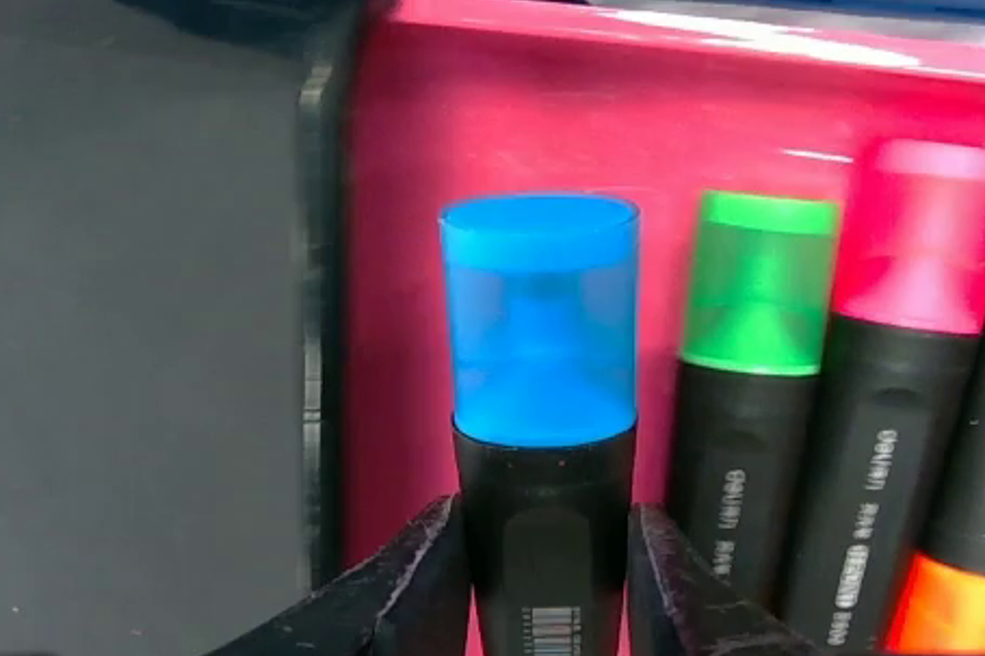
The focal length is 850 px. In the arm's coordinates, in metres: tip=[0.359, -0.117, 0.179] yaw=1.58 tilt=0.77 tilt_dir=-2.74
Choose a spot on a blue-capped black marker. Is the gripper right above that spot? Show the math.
Blue-capped black marker: pixel (537, 265)
Where the gripper would land: (550, 519)
Offset right in the picture ≈ 0.015 m
Offset up in the picture ≈ 0.044 m
Picture right, in the arm's axes = (cos(yaw), sin(yaw)) = (cos(1.58), sin(1.58)) = (-0.009, 1.000)
Picture up, in the arm's axes = (-sin(yaw), cos(yaw)) = (-1.000, -0.009)
Move = offset right · picture right + offset up · picture up = 0.015 · (-0.009, 1.000) + 0.044 · (-1.000, -0.009) = (-0.044, 0.015) m
New position = tip + move = (0.359, -0.117) + (-0.044, 0.015) = (0.315, -0.102) m
Distance to move = √((-0.044)² + 0.015²) = 0.046 m
Lined up (within 0.02 m)? 0.046 ≥ 0.02, so no
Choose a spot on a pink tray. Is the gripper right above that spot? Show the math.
Pink tray: pixel (483, 96)
Where the gripper would land: (550, 519)
Offset right in the picture ≈ -0.018 m
Offset up in the picture ≈ 0.074 m
Picture right, in the arm's axes = (cos(yaw), sin(yaw)) = (cos(1.58), sin(1.58)) = (-0.009, 1.000)
Picture up, in the arm's axes = (-sin(yaw), cos(yaw)) = (-1.000, -0.009)
Move = offset right · picture right + offset up · picture up = -0.018 · (-0.009, 1.000) + 0.074 · (-1.000, -0.009) = (-0.074, -0.019) m
New position = tip + move = (0.359, -0.117) + (-0.074, -0.019) = (0.285, -0.136) m
Distance to move = √((-0.074)² + (-0.019)²) = 0.076 m
Lined up (within 0.02 m)? 0.076 ≥ 0.02, so no
